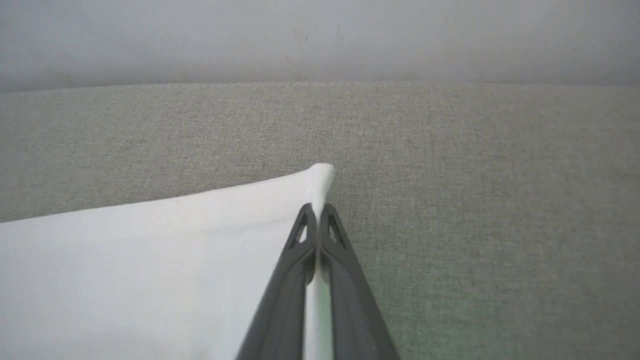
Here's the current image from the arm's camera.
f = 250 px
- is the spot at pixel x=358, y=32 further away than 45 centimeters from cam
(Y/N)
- N
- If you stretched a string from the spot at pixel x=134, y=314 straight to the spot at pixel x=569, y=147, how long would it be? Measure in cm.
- 26.6 centimeters
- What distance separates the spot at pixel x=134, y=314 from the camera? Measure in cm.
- 12.9 centimeters
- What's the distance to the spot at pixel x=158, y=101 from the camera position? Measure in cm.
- 19.2 centimeters
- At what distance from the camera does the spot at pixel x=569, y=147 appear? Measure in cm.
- 14.1 centimeters
